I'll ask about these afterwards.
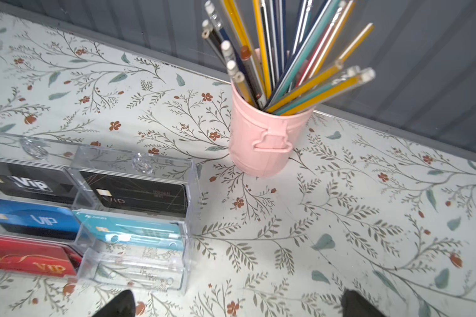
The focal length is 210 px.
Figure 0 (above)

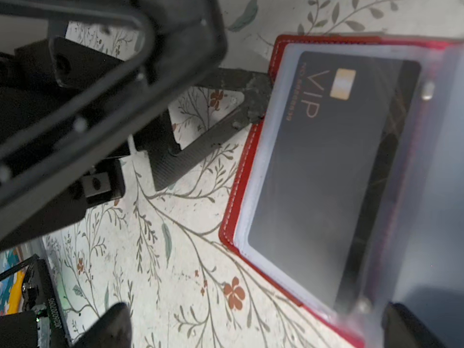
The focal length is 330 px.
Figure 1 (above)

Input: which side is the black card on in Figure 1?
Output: right
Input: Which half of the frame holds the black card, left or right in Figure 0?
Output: left
